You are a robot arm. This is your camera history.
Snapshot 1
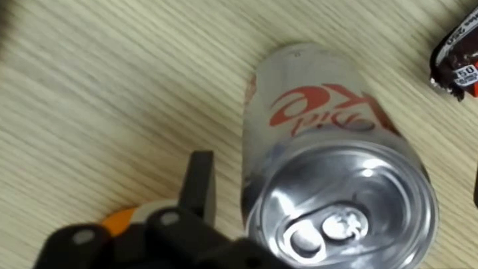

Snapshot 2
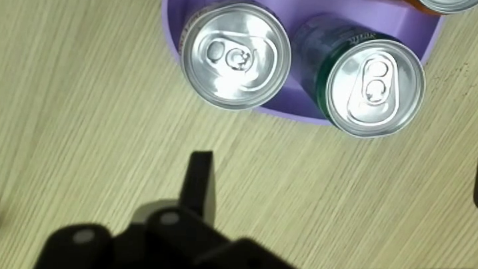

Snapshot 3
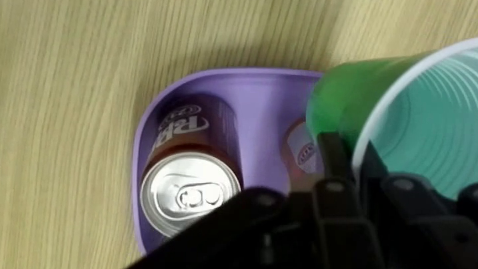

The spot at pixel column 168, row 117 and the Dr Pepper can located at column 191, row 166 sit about 7 cm from each other.
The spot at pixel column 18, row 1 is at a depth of 33 cm.
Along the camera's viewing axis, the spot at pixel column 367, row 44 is 35 cm out.
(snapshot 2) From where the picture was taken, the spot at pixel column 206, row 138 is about 37 cm away.
